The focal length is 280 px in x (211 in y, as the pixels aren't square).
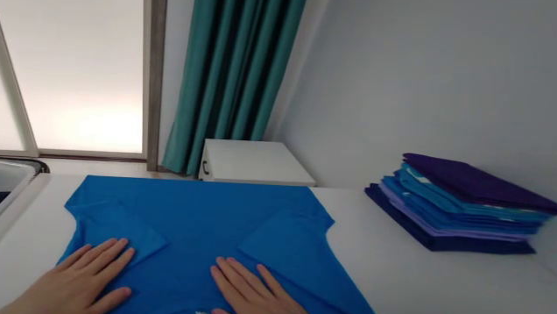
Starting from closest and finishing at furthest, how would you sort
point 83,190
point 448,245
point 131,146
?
point 83,190 < point 448,245 < point 131,146

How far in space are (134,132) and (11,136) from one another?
2.857 ft

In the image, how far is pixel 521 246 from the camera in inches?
27.68

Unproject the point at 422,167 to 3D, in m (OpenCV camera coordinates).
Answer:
(0.256, 0.021, 0.682)

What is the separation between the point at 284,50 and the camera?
121.1 centimetres

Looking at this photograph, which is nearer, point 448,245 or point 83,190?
point 83,190

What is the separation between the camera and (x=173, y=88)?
124.0 centimetres

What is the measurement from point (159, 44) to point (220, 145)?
2.353 feet

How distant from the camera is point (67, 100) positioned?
1.294 meters

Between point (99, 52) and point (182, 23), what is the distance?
52.6 cm

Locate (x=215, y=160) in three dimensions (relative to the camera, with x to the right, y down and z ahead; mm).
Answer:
(-280, 24, 1265)

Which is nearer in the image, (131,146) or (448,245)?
(448,245)

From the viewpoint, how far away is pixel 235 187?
0.640m

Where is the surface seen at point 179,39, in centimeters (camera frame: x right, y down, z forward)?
(-40.6, -68.3, 107.8)

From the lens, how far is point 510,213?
0.644 meters

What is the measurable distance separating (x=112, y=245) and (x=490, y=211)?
615 mm

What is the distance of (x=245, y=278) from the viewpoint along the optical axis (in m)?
0.422

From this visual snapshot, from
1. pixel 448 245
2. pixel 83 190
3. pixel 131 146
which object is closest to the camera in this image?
pixel 83 190

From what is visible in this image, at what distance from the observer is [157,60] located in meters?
1.177

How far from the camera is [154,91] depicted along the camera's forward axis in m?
1.299

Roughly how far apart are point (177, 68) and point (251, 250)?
3.571 ft

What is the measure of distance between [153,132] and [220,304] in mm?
1369
